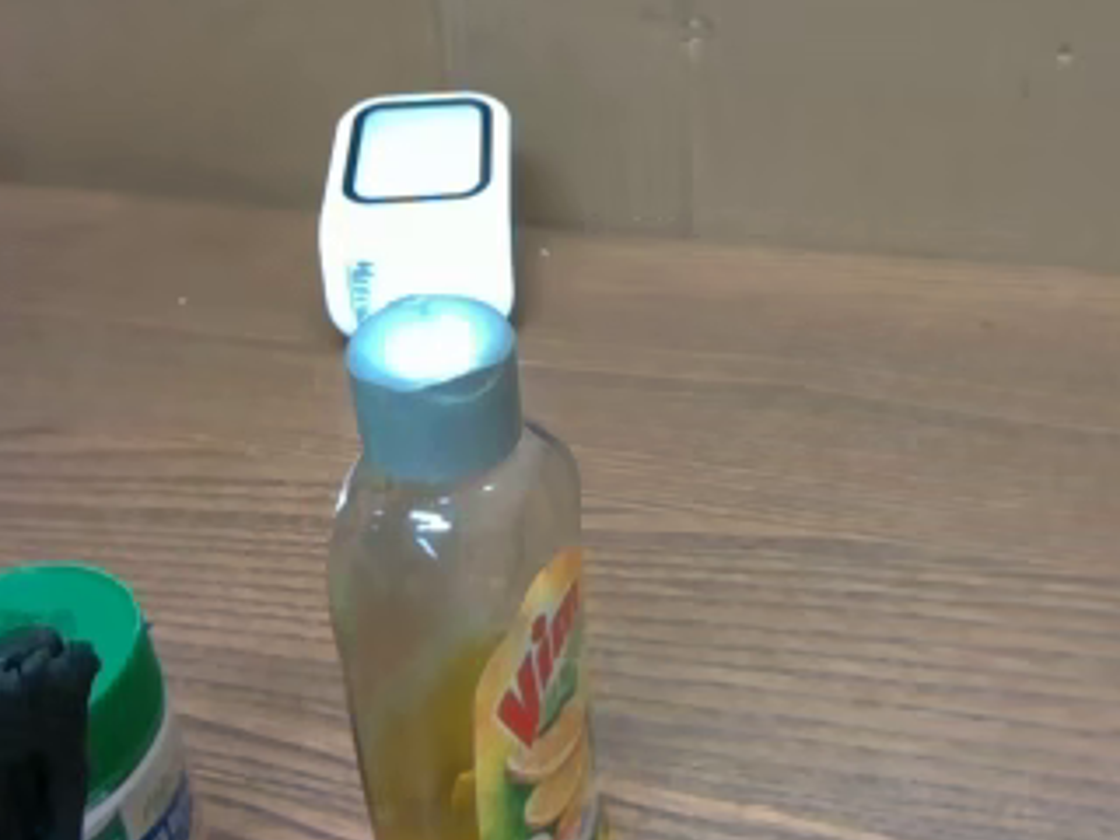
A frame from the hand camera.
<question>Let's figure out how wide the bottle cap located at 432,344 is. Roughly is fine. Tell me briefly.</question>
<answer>3 cm</answer>
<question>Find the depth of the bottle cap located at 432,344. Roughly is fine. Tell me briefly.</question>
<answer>Somewhere near 21 cm.</answer>
